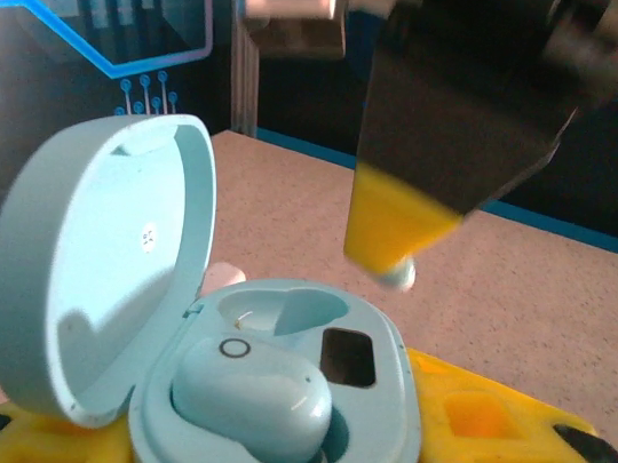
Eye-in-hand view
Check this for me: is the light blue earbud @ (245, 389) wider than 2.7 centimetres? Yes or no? no
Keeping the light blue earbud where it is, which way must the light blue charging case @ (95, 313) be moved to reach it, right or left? right
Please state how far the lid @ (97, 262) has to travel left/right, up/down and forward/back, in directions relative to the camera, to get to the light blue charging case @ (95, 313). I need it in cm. left: 0.0, down: 0.8, forward: 0.0
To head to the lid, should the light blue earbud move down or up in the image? up
